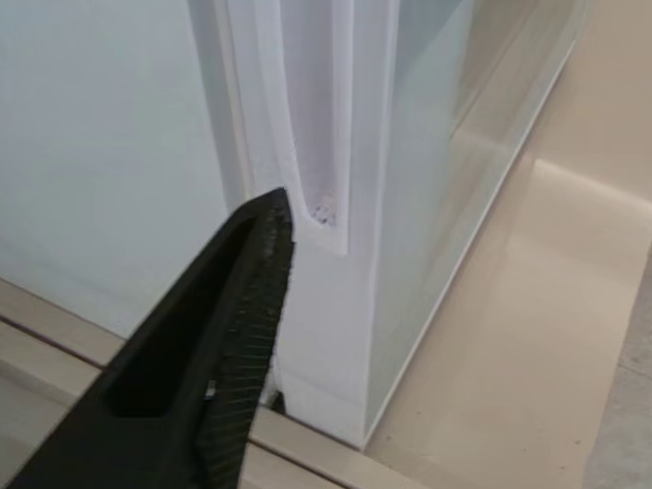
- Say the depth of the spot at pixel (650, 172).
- ~46.9 cm.
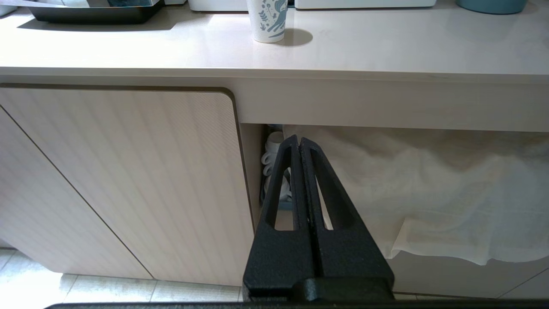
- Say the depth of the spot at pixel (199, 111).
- ~45.6 cm.
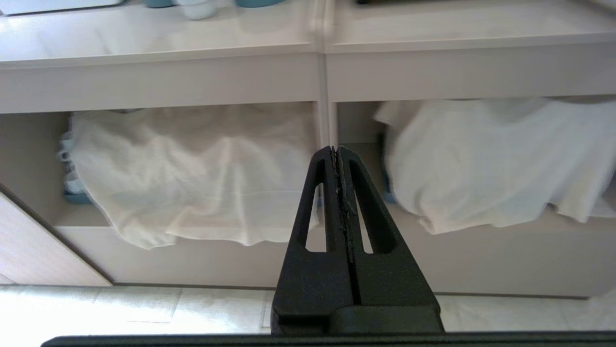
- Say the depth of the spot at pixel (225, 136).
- ~77.7 cm.
